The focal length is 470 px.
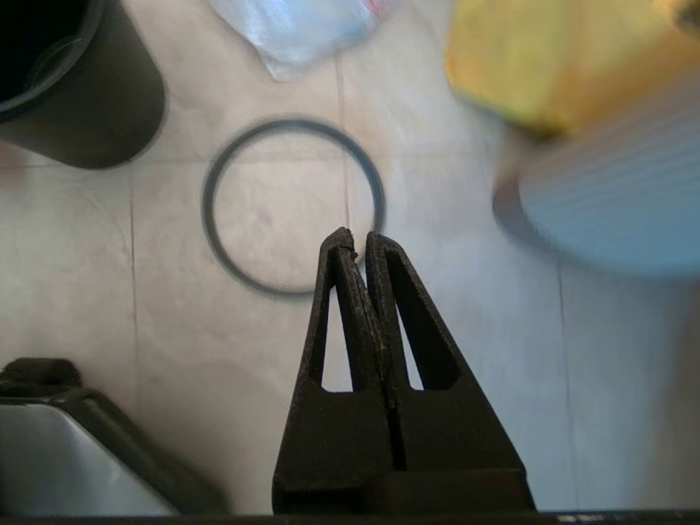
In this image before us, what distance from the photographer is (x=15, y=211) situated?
0.64 metres

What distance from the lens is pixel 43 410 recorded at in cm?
38.6

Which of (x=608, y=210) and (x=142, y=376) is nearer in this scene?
(x=608, y=210)

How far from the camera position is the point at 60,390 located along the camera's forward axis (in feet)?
1.39

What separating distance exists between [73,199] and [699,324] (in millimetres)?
936

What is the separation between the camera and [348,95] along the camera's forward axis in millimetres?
686

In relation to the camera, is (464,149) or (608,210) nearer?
(608,210)

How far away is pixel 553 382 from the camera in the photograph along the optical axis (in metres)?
0.69

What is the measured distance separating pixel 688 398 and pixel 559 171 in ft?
1.48

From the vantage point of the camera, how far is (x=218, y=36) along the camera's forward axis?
67.3 cm

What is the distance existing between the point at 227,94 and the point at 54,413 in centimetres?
47.5

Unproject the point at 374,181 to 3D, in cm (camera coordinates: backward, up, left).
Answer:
(-68.3, 11.8, -3.4)

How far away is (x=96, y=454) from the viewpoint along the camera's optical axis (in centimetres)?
39.0

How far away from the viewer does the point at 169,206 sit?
65.6cm

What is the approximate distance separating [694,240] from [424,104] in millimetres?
396

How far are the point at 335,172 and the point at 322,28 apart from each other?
0.20m

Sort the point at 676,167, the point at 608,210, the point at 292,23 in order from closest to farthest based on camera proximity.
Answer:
the point at 676,167
the point at 608,210
the point at 292,23

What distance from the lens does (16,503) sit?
0.38 metres

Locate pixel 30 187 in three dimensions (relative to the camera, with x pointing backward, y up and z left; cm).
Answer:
(-63.8, 10.6, 45.2)

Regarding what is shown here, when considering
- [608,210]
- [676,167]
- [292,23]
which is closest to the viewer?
[676,167]

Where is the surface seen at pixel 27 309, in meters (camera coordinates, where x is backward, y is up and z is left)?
(-0.628, -0.066, 0.451)

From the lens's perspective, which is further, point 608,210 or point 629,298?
point 629,298

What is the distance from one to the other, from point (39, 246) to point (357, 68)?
0.52 metres
